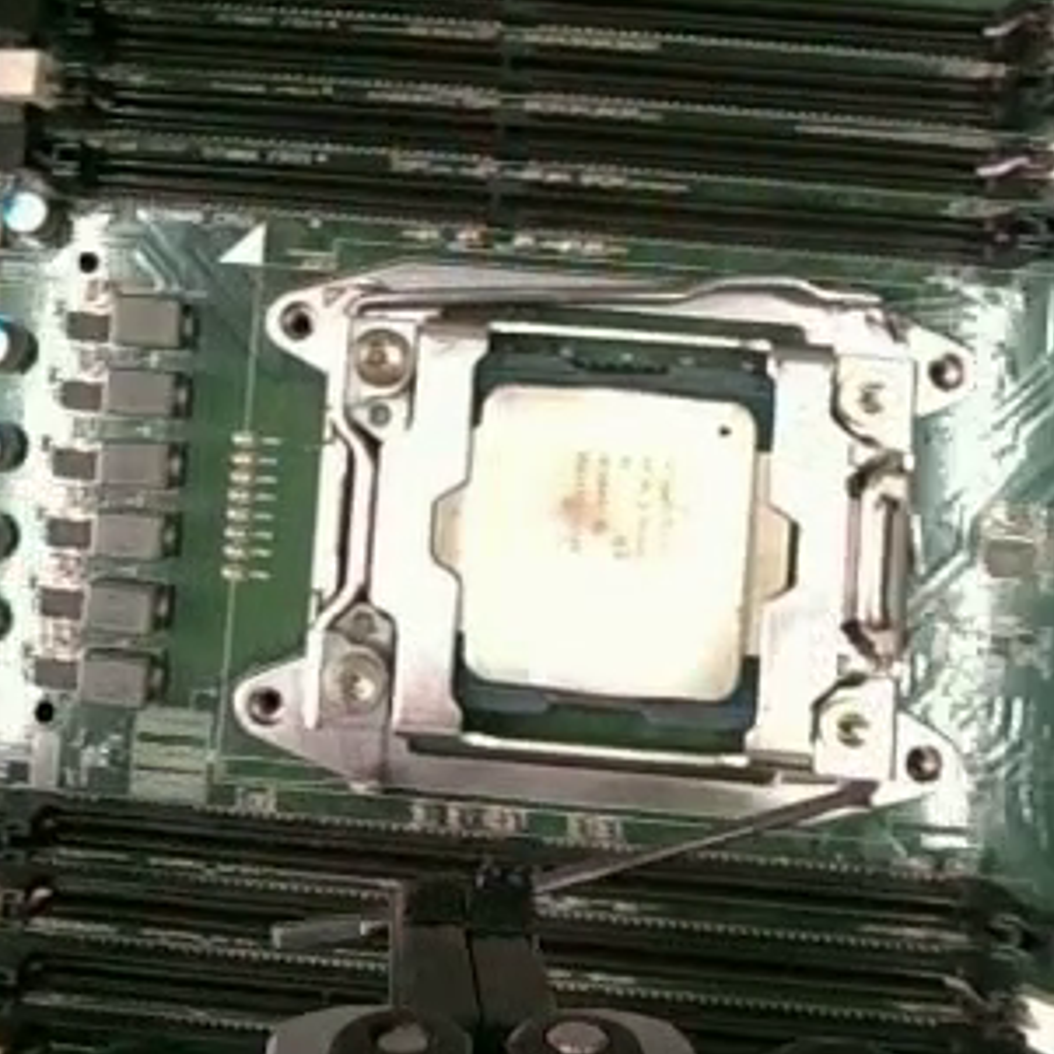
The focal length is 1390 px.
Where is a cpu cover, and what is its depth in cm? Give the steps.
Location: (400, 491)
Endpoints: (321, 525), (908, 553)
Apparent size = √((908 - 321)² + (553 - 525)²) = 588 px
Actual size ≈ 8.3 cm
Distance = focal length · actual size / apparent size = 1390 · 8.3 / 588 = 19.6 cm
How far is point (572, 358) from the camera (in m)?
0.202
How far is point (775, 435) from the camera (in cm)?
19.4
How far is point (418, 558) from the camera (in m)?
0.195
